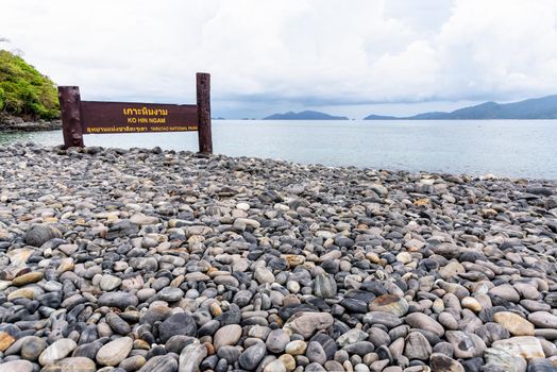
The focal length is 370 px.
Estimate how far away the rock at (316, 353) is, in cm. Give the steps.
Edge pixels: (316, 341), (316, 362)
Real span ~ 13.2 cm
Span in pixels = 362 - 341 = 21 px
Distance from the camera = focal length * real span / span in pixels = 370 * 13.2 / 21 = 232.6 cm
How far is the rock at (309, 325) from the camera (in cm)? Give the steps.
Edge pixels: (292, 333), (330, 314)
Real span ~ 29.4 cm
Span in pixels = sqrt((330 - 292)**2 + (333 - 314)**2) = 42 px
Distance from the camera = focal length * real span / span in pixels = 370 * 29.4 / 42 = 259.0 cm
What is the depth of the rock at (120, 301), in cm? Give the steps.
Edge pixels: (99, 296), (138, 303)
Real span ~ 28.8 cm
Span in pixels = sqrt((138 - 99)**2 + (303 - 296)**2) = 40 px
Distance from the camera = focal length * real span / span in pixels = 370 * 28.8 / 40 = 266.4 cm
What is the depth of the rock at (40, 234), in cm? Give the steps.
Edge pixels: (24, 242), (56, 228)
Real span ~ 34.2 cm
Span in pixels = sqrt((56 - 24)**2 + (242 - 228)**2) = 35 px
Distance from the camera = focal length * real span / span in pixels = 370 * 34.2 / 35 = 361.5 cm
